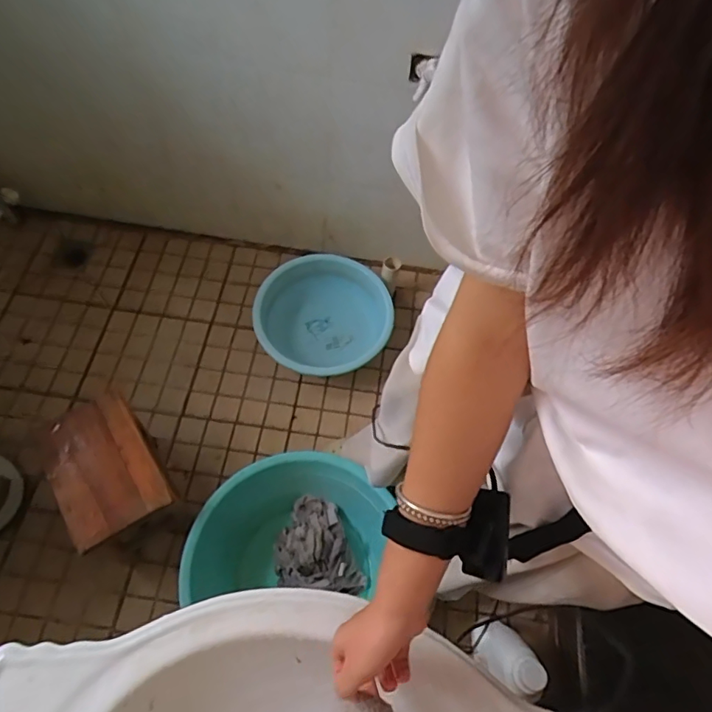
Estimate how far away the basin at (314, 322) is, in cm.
145.6
